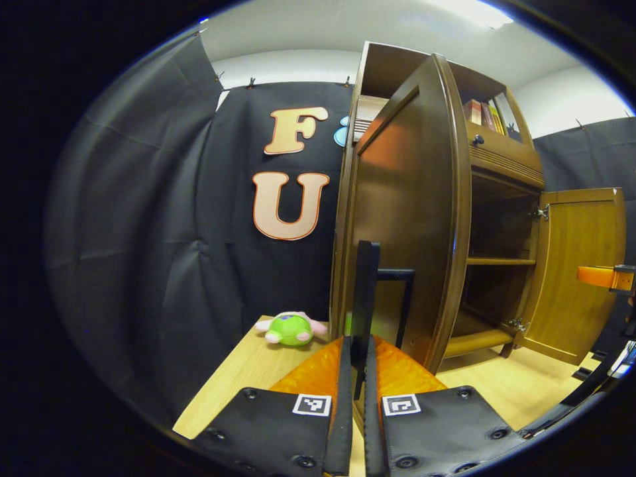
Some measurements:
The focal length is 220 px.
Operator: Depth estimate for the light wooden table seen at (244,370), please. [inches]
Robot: Approximately 16.6in.
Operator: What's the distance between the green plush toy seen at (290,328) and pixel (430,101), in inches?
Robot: Approximately 26.3in.
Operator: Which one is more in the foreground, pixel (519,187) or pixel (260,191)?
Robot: Pixel (519,187).
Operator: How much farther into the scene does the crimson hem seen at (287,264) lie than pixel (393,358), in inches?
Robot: This photo doesn't show any crimson hem.
